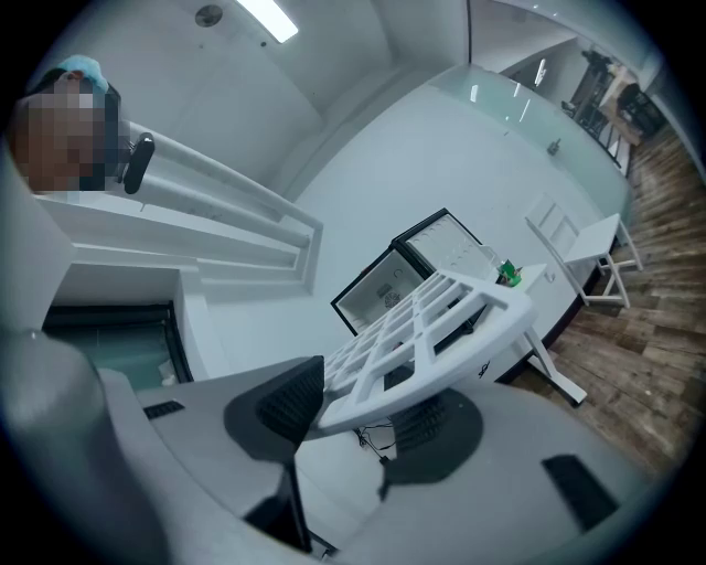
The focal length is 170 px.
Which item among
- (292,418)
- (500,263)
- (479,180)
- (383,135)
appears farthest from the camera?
(383,135)

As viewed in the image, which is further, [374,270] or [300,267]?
[300,267]

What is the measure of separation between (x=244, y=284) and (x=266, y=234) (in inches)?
15.44

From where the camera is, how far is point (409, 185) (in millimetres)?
1157

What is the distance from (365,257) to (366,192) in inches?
22.06

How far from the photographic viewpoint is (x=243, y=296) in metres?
0.936

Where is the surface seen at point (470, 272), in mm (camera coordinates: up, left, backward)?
(20, -508, -646)

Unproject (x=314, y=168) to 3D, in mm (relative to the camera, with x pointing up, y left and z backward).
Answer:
(1164, 431, -1572)

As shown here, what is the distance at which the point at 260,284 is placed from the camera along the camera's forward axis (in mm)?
1131

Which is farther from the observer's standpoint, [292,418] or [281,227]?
[281,227]

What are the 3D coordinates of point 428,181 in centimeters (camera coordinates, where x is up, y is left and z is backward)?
(72.0, -55.5, -109.5)

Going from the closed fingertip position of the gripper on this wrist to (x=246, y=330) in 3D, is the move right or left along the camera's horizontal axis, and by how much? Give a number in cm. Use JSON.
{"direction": "left", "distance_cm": 59.3}

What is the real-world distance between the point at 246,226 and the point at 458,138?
5.793 ft

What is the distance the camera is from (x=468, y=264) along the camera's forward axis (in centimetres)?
66.1

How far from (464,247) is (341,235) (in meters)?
0.933

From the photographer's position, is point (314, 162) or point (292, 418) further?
point (314, 162)

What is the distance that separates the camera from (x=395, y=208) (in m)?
1.194

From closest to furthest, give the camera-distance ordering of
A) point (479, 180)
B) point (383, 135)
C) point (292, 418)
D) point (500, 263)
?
1. point (292, 418)
2. point (500, 263)
3. point (479, 180)
4. point (383, 135)

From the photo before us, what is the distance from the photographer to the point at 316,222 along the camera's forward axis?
4.600 ft

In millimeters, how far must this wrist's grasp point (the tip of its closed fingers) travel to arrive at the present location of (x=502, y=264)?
770

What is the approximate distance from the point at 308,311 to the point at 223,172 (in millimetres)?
1095

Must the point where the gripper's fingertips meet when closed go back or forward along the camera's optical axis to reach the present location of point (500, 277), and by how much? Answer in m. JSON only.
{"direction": "forward", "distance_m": 0.478}

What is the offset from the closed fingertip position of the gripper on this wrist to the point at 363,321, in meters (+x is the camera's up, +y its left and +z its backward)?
(-0.180, -0.050, -0.733)

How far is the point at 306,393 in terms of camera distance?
0.080m

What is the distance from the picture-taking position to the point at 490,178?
902 mm

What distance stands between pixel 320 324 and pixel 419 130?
190.4 centimetres

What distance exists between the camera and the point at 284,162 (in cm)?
157.5
